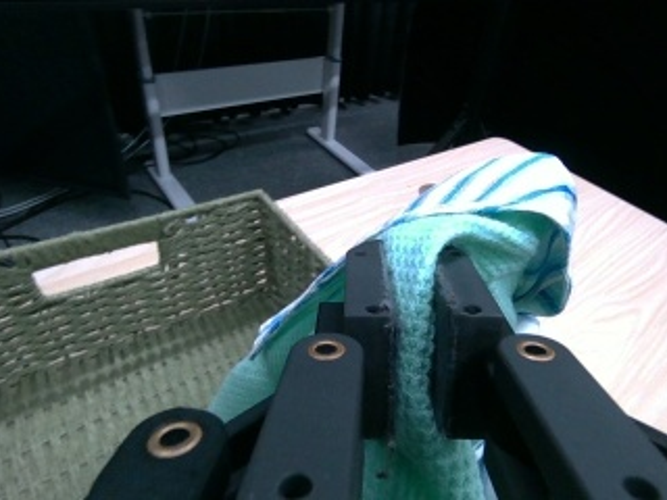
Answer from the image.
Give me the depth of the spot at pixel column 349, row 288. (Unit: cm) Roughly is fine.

9 cm.

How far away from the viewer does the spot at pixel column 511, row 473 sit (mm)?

65 mm.

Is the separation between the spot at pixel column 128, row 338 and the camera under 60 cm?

Yes.

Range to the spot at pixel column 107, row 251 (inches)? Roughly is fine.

13 in.

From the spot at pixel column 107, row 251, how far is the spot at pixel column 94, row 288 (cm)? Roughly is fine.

4 cm.

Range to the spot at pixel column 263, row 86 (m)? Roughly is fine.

1.91 m.

